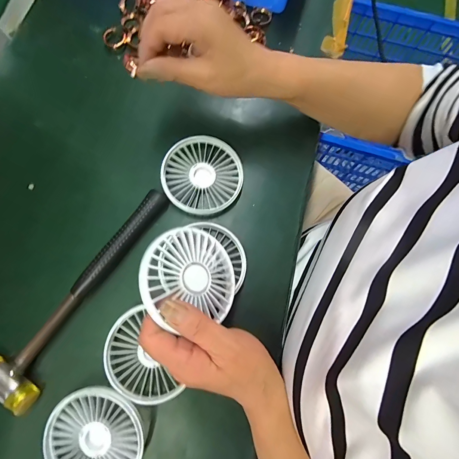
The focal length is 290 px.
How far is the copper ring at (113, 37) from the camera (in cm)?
36.8
